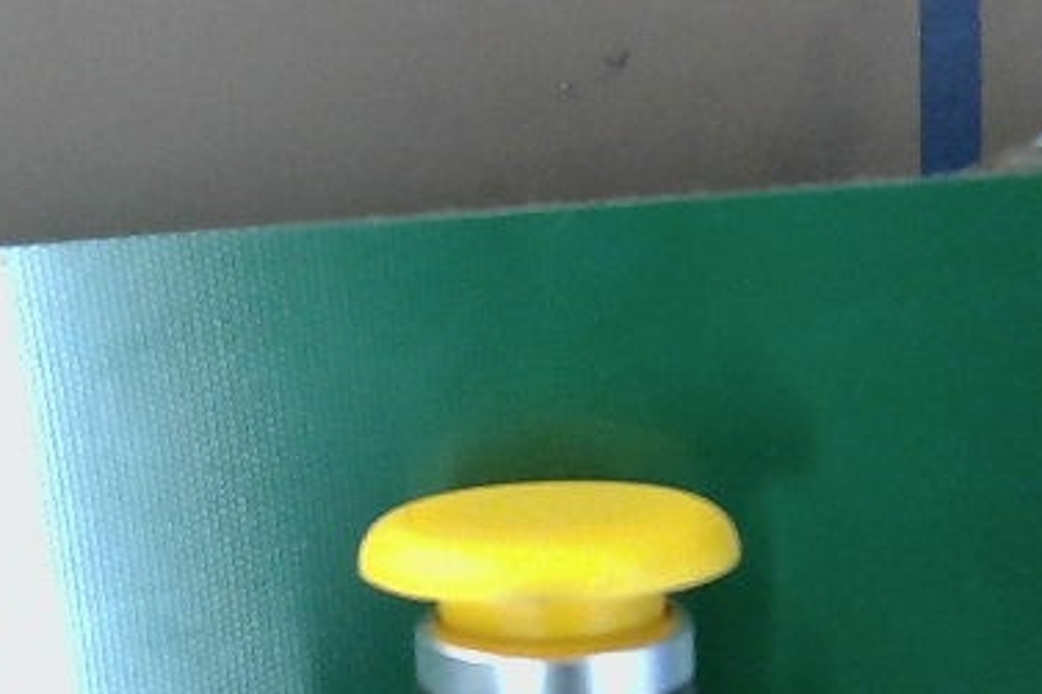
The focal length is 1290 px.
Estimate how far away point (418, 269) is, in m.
0.153
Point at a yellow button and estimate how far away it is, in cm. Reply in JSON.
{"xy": [529, 562], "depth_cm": 13.4}
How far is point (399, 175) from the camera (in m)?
0.219
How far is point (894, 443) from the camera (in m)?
0.155
